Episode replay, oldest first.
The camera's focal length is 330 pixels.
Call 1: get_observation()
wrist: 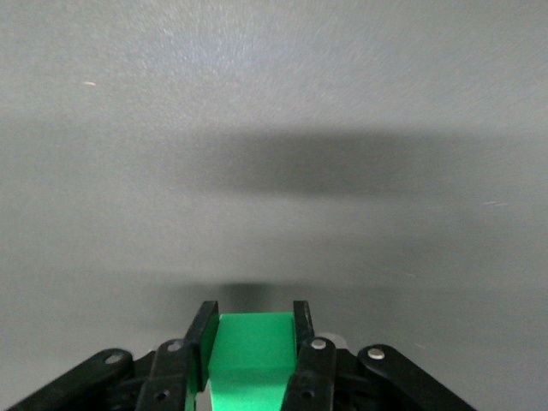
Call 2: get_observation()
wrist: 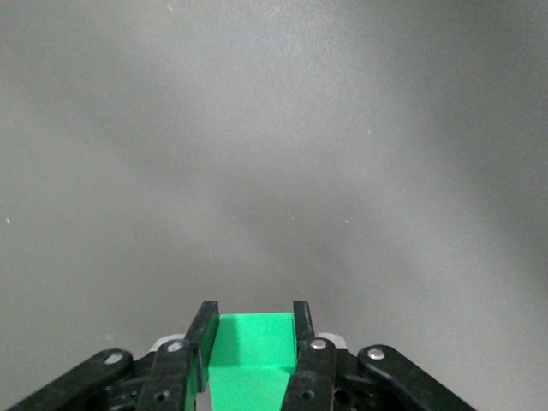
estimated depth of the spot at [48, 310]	14 inches
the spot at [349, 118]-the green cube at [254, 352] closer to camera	The green cube at [254, 352]
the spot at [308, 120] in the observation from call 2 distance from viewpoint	11 inches
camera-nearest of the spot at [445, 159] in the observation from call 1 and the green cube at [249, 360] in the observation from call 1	The green cube at [249, 360] in the observation from call 1
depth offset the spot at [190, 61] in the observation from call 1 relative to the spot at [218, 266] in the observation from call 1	-1 inch
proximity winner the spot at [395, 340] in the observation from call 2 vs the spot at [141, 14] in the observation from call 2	The spot at [141, 14] in the observation from call 2
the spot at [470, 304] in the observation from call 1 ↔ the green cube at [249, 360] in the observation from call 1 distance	5 inches
